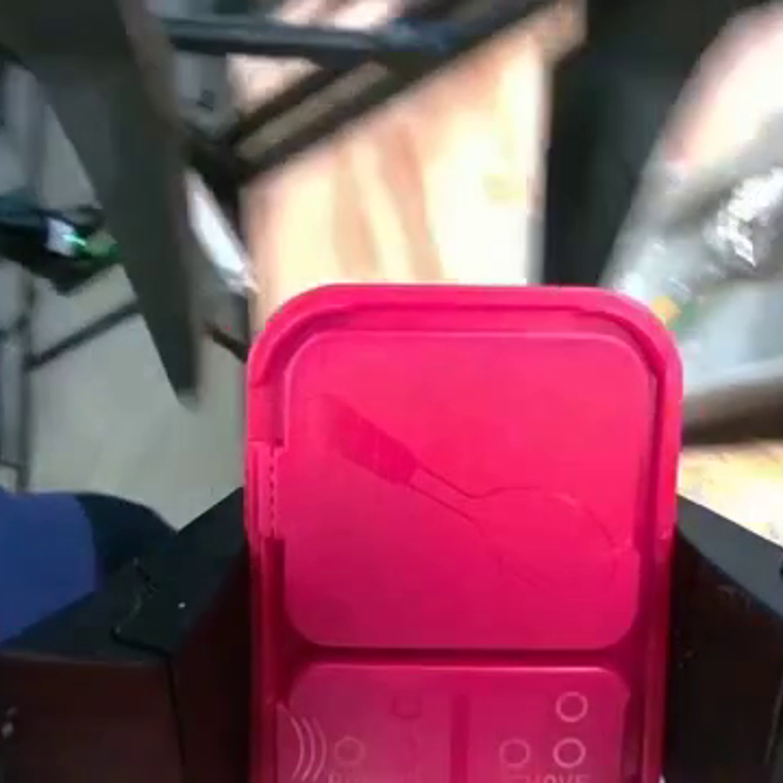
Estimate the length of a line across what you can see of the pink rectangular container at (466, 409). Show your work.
Real size ≈ 4.8 cm
Edge pixels: (249, 535), (673, 535)
Apparent size = 673 - 249 = 424 px
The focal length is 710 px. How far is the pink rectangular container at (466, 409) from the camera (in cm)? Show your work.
Distance from the camera = focal length · real size / apparent size = 710 · 4.8 / 424 = 8.0 cm
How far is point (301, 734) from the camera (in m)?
0.077
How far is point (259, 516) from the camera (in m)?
0.078
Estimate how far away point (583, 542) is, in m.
0.076
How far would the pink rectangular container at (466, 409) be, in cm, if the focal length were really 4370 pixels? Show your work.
Distance from the camera = focal length · real size / apparent size = 4370 · 4.8 / 424 = 49.5 cm
